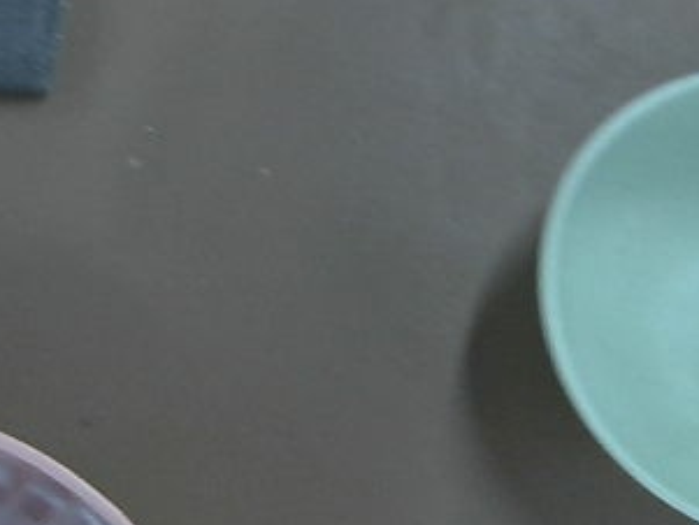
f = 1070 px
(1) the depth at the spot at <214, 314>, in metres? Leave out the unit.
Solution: 0.366
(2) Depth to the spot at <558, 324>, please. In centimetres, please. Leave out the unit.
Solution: 31.0
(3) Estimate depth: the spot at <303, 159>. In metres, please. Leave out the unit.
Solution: 0.375
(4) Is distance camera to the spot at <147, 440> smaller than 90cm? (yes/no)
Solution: Yes
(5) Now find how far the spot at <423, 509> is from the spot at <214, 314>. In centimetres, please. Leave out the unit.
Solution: 9.3
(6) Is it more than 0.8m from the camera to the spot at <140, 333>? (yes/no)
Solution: No
